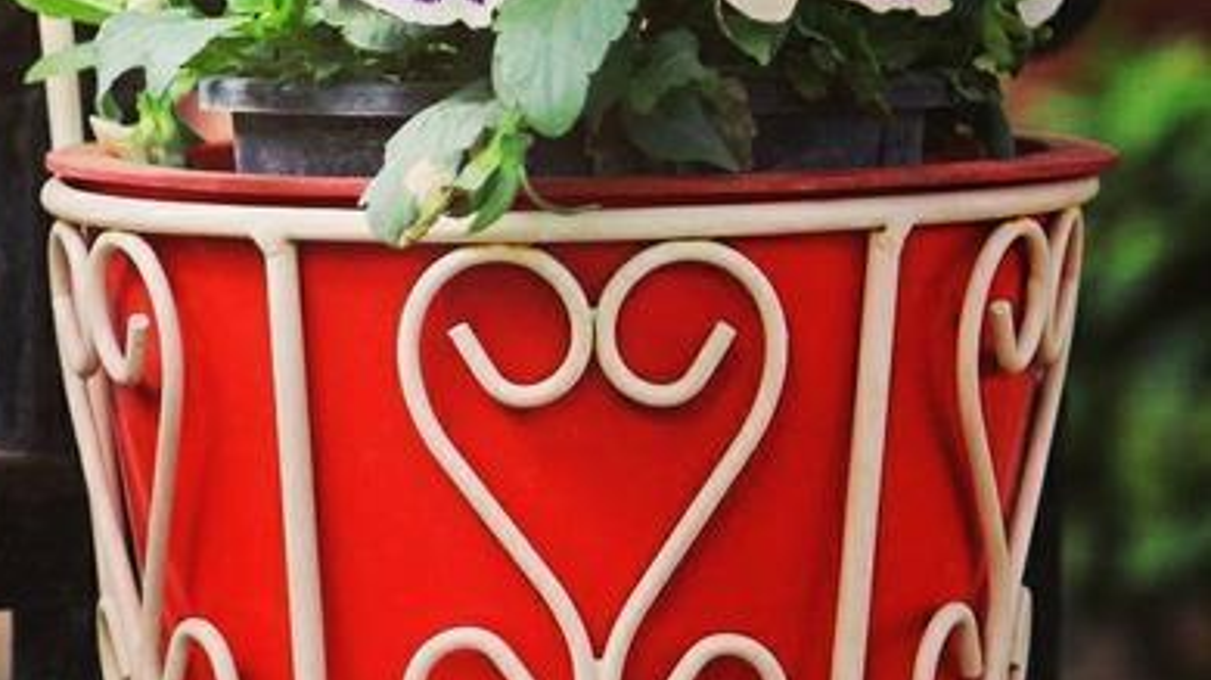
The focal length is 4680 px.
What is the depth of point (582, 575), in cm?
95.2
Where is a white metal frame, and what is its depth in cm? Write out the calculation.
Position in the image: (594, 346)
Opposite edges: (82, 457), (1032, 532)
Span in pixels = sqrt((1032 - 82)^2 + (532 - 457)^2) = 953 px
True span: about 19.7 cm
Depth = focal length * true span / span in pixels = 4680 * 19.7 / 953 = 96.7 cm
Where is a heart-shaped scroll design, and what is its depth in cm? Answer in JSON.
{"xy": [529, 557], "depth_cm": 94.8}
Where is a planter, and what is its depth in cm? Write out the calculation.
Position in the image: (554, 485)
Opposite edges: (88, 467), (1038, 495)
Span in pixels = sqrt((1038 - 88)^2 + (495 - 467)^2) = 950 px
True span: about 19.5 cm
Depth = focal length * true span / span in pixels = 4680 * 19.5 / 950 = 96.1 cm
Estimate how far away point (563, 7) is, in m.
0.909
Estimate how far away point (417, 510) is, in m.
0.957
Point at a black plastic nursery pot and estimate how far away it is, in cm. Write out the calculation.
Position in the image: (386, 107)
Opposite edges: (200, 100), (945, 113)
Span in pixels = sqrt((945 - 200)^2 + (113 - 100)^2) = 745 px
True span: about 15.3 cm
Depth = focal length * true span / span in pixels = 4680 * 15.3 / 745 = 96.1 cm
